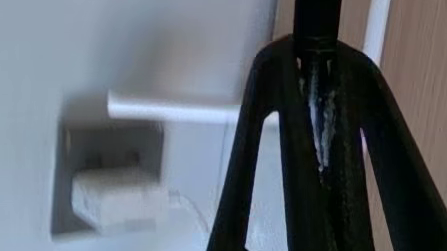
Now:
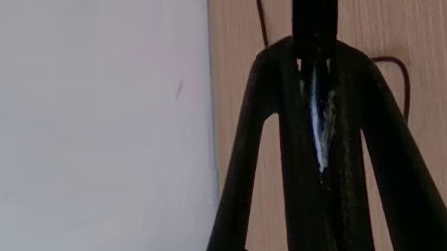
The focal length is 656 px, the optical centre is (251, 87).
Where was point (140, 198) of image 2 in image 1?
out of view
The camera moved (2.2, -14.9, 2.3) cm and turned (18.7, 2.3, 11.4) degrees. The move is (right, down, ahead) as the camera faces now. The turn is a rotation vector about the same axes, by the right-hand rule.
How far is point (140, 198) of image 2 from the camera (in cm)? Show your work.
In image 1: out of view, so can't triangulate
Depth by eye ≈ 51.6 cm
